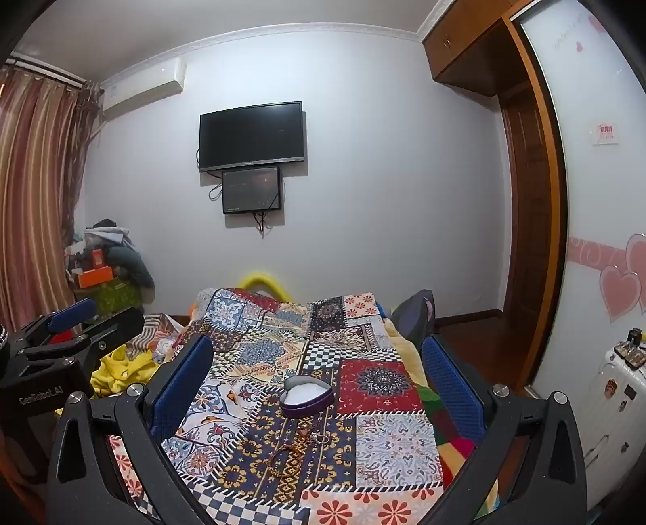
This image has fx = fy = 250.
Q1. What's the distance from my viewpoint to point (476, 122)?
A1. 1.50 m

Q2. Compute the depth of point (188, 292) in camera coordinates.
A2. 1.73 m

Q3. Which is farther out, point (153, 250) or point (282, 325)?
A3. point (153, 250)

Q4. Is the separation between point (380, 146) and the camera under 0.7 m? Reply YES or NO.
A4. NO

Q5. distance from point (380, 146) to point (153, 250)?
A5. 1.86 m

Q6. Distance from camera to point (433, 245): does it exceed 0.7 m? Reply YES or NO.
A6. YES

